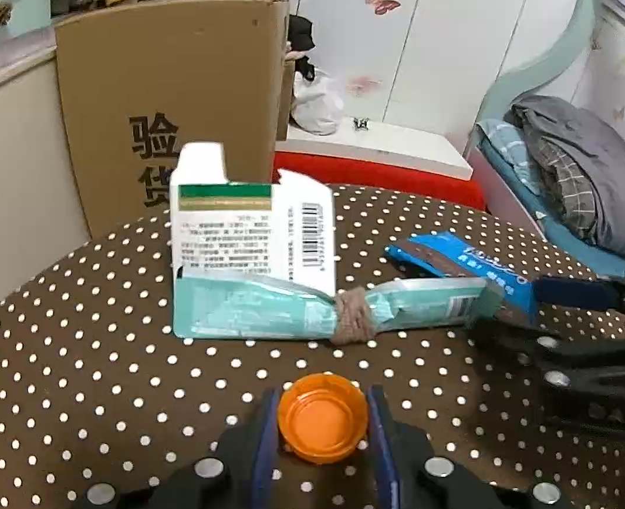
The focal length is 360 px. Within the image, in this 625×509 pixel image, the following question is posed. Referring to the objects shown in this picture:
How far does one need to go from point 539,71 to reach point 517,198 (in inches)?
24.99

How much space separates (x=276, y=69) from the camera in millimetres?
628

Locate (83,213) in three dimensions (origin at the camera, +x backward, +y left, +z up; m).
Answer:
(-0.768, 0.568, 0.123)

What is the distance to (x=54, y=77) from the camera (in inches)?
21.18

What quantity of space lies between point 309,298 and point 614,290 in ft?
0.57

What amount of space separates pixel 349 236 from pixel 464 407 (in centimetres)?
11.9

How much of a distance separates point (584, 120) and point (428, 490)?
1554 millimetres

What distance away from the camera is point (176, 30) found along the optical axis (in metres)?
0.51

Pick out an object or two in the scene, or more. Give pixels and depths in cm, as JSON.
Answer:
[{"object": "orange cap", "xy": [322, 418], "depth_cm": 11.3}, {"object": "dotted tabletop", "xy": [24, 386], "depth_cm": 11.2}]

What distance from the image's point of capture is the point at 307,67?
1077 mm

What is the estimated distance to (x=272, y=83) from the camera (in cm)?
62.2

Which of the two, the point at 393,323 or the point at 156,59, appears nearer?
the point at 393,323

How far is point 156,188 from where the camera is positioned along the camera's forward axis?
2.400 feet

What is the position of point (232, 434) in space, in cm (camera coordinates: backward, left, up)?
(-8.6, 2.2, -4.7)

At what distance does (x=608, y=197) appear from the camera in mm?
787

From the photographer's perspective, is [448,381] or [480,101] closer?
[448,381]

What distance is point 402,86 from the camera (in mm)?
1266
